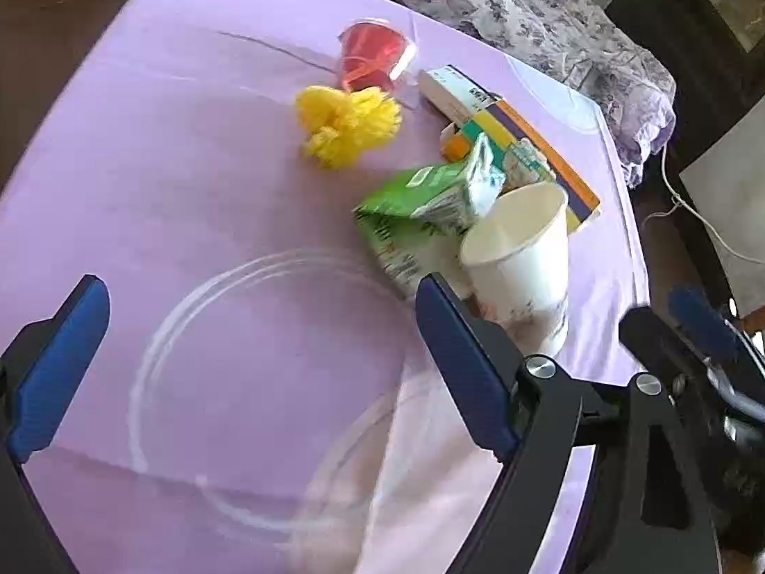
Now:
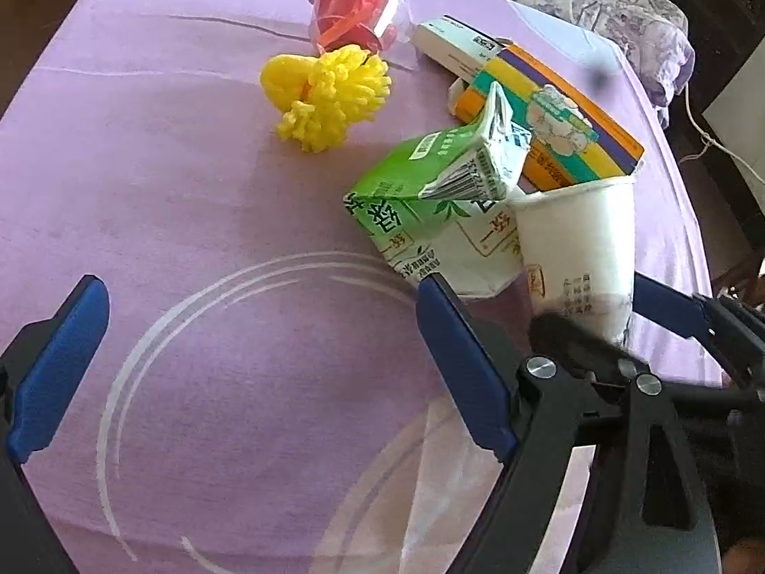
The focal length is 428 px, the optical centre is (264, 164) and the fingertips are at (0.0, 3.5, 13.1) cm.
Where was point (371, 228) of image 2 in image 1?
[370, 236]
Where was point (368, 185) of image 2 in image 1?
[373, 202]
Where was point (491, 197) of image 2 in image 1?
[466, 224]
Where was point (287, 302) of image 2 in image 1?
[298, 287]
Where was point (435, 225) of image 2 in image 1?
[420, 240]
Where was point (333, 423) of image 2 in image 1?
[325, 389]
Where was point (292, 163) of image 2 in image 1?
[312, 175]
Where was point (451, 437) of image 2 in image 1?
[416, 410]
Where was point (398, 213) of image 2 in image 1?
[393, 227]
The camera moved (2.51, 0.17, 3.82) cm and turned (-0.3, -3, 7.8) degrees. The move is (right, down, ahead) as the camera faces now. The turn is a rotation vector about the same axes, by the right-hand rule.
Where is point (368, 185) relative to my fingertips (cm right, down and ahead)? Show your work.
Same point in image 1: (373, 202)
Lens distortion: small
Without the rotation = (373, 202) rotated by (0.3, 3, -7.8) degrees = (401, 183)
Disparity in x = 401 - 368 = 33 px
Pixels from centre = 401 - 264 = 137 px
Depth = (focal length * move right - pixels from centre * move ahead) / disparity = (428 * 2.51 - 137 * 3.82) / 33 = (1074.28 - 523.34) / 33 = 550.94 / 33 = 16.7 cm
Right of the camera: about 4.2 cm
Down from the camera: about 0.8 cm
Offset = (right, down, depth) - fingertips = (4.2, 0.8, 16.7) - (0.0, 3.5, 13.1) = (4.2, -2.7, 3.6) cm
If I closed now, would that point be between the fingertips? no
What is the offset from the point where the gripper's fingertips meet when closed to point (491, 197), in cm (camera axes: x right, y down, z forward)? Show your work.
Same point in image 1: (466, 224)
Lens distortion: too large to triangulate
Estimated depth: about 13.3 cm
Right of the camera: about 7.9 cm
Down from the camera: about 1.2 cm
Offset = (right, down, depth) - fingertips = (7.9, 1.2, 13.3) - (0.0, 3.5, 13.1) = (7.9, -2.3, 0.2) cm
If I closed now, would that point be between the fingertips? no
